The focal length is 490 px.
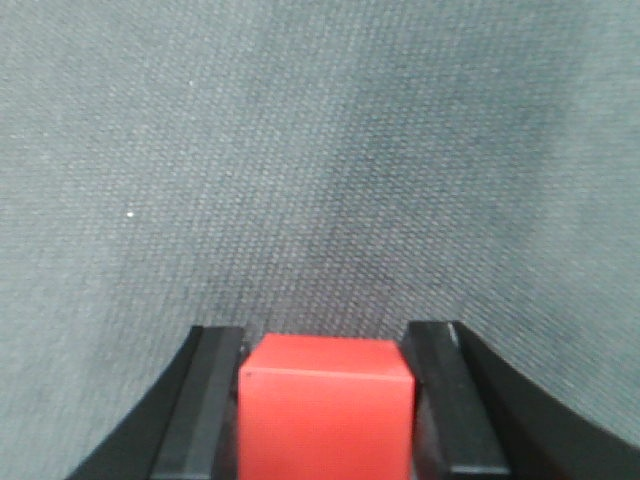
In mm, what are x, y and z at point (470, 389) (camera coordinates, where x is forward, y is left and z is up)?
(85, -26, -28)

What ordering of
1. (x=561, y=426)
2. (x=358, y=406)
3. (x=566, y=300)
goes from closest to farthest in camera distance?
(x=561, y=426), (x=358, y=406), (x=566, y=300)

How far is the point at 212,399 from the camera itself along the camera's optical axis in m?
0.082

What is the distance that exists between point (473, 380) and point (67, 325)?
0.331 ft

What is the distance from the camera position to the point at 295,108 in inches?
5.13

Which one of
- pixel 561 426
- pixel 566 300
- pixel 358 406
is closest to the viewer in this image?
pixel 561 426

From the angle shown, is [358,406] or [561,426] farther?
[358,406]

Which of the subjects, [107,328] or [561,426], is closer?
[561,426]

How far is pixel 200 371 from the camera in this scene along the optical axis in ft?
0.295

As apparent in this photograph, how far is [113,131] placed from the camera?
131 mm

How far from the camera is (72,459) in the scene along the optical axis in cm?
12.8

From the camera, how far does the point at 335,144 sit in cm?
13.0

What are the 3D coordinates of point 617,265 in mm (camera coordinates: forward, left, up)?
(126, -76, -11)

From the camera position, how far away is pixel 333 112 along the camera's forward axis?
130 mm

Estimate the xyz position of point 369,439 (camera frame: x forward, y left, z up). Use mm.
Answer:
(92, -9, -40)

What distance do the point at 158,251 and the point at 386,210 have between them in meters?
0.060

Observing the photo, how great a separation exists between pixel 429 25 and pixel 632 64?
54 millimetres

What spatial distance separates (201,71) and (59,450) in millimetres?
105

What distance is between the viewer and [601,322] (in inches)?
4.97

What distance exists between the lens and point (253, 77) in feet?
0.428

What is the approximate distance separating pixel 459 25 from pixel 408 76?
0.063 feet

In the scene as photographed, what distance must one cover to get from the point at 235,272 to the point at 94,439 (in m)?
0.056

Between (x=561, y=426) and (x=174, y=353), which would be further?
(x=174, y=353)
